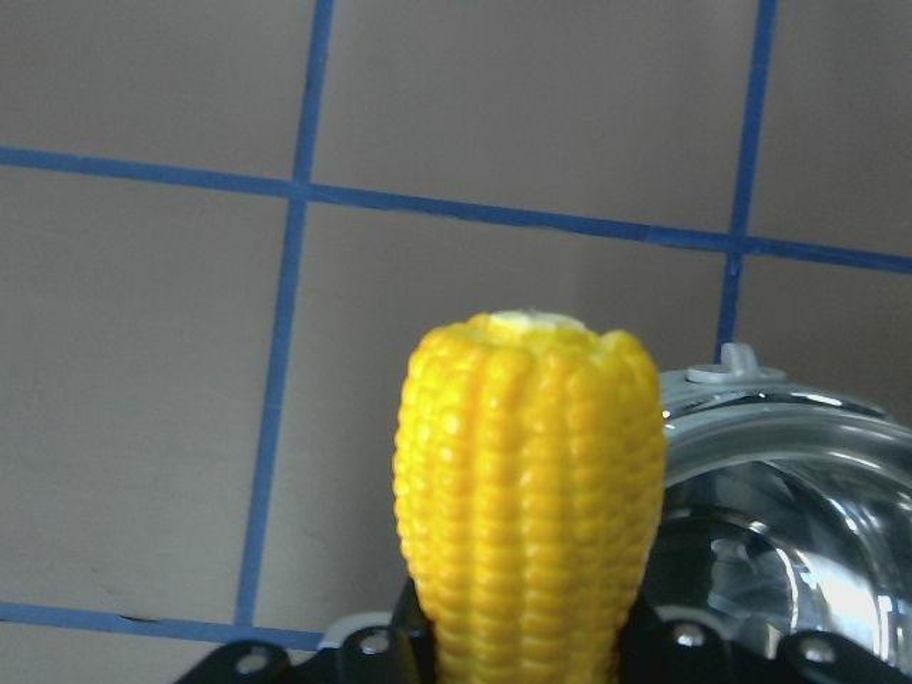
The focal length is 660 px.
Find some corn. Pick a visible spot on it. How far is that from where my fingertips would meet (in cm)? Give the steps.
Where the fingertips would meet: at (510, 581), depth ≈ 16.0 cm
Corn: at (530, 459), depth ≈ 10.9 cm
Forward = object depth - fingertip depth = 10.9 - 16.0 = -5.1 cm
Right of the fingertips ≈ 0.0 cm
Down from the fingertips ≈ -3.9 cm
Distance = √(forward² + right² + down²) = √((-5.1)² + 0.0² + (-3.9)²) = 6.4 cm
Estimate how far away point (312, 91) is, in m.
0.359
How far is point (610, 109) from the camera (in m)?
0.367
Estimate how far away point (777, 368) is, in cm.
36.7
